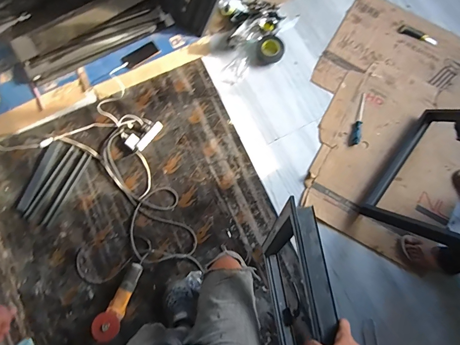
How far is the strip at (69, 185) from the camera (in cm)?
141.2
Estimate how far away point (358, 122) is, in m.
1.466
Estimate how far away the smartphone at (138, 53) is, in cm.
155.6
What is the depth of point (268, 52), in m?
1.510
